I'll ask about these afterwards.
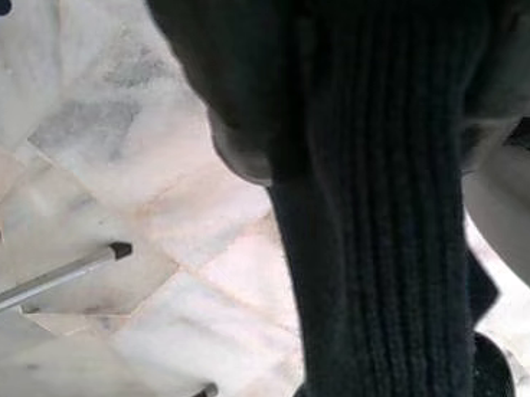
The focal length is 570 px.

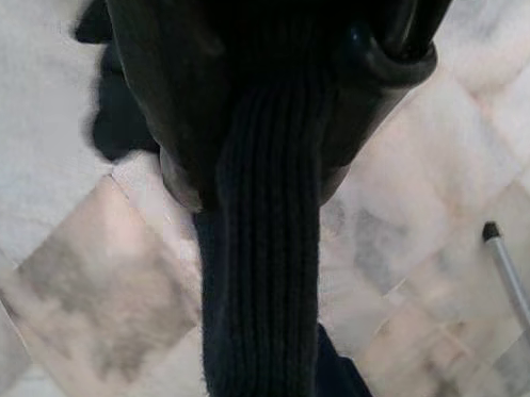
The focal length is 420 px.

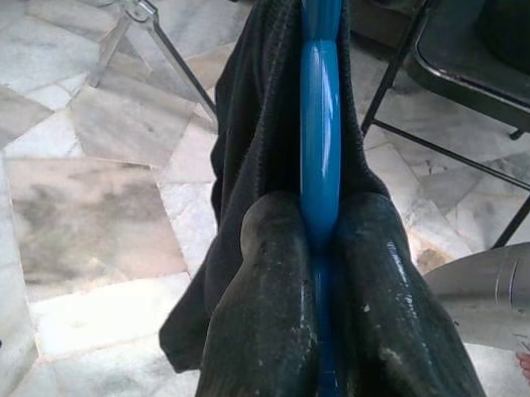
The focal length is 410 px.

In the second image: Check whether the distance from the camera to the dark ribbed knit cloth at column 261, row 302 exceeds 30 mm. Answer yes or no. yes
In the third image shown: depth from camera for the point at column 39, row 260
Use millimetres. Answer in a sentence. Along the camera's viewing axis, the point at column 39, row 260 is 843 mm out.
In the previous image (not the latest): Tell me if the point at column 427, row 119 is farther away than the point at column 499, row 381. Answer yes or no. no
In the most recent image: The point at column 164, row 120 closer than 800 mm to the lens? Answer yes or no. no
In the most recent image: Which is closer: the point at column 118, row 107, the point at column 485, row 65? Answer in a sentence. Of the point at column 118, row 107 and the point at column 485, row 65, the lower depth value goes to the point at column 485, row 65.
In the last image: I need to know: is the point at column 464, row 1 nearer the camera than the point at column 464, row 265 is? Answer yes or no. no
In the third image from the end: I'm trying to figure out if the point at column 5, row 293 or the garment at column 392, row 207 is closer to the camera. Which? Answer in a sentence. Checking the point at column 5, row 293 against the garment at column 392, row 207, the one with less depth is the garment at column 392, row 207.
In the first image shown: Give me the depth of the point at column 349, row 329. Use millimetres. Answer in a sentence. Seen from the camera, the point at column 349, row 329 lies at a depth of 63 mm.
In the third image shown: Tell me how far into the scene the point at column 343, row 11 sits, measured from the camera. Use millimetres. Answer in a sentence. The depth of the point at column 343, row 11 is 81 mm.
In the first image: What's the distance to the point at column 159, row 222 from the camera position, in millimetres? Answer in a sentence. The estimated depth of the point at column 159, row 222 from the camera is 977 mm.
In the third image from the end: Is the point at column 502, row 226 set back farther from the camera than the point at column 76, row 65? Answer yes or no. no
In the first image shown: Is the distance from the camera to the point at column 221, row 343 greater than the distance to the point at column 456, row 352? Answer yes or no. yes
